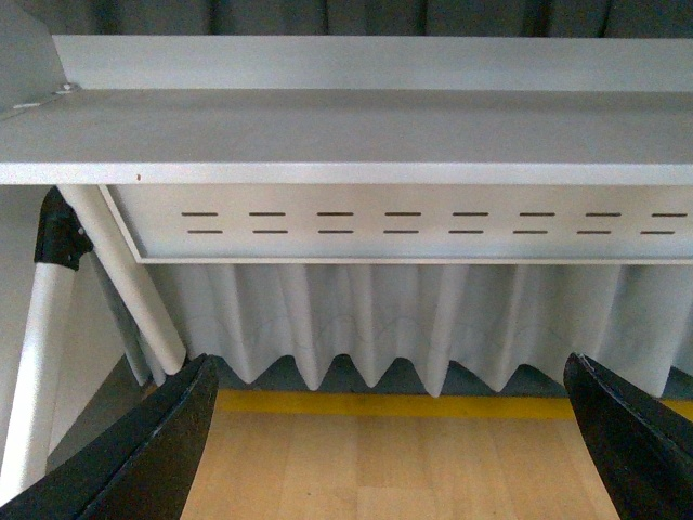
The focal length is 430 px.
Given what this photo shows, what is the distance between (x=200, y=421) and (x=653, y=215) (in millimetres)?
631

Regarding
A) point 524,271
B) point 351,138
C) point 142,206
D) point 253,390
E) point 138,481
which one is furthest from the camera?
point 253,390

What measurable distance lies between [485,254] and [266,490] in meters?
0.49

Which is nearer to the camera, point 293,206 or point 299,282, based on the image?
point 293,206

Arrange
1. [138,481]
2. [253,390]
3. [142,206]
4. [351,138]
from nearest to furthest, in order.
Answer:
[138,481], [351,138], [142,206], [253,390]

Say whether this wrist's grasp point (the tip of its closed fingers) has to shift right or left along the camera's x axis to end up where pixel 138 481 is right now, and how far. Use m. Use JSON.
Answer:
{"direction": "left", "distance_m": 0.042}

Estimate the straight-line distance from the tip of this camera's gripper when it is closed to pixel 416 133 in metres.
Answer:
0.36

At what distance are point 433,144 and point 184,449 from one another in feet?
1.23

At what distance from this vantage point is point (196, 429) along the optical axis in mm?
88

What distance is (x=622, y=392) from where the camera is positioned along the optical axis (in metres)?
0.08

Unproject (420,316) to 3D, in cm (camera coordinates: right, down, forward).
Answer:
(12.4, 8.4, 72.0)

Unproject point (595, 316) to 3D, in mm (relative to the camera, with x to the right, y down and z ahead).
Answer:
(374, 76, 646)

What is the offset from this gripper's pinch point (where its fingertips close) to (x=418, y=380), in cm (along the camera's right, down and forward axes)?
(12.9, 19.7, 72.4)

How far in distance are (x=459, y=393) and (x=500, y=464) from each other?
0.494 feet

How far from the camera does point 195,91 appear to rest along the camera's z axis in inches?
18.78

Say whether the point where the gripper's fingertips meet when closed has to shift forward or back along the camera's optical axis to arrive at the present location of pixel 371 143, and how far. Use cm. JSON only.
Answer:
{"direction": "forward", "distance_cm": 30.4}

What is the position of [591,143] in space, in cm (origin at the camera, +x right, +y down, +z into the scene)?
(23.8, -11.9, 41.5)

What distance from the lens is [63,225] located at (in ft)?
1.60

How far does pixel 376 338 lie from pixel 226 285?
0.853ft

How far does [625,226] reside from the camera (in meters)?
0.56

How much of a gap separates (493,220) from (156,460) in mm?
528

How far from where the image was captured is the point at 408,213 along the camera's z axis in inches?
21.43

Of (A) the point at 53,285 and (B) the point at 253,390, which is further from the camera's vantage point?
(B) the point at 253,390

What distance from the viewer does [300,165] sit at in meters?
0.38

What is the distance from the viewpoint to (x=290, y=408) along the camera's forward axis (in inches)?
31.91

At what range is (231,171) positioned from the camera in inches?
14.83

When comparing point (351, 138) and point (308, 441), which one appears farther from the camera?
point (308, 441)
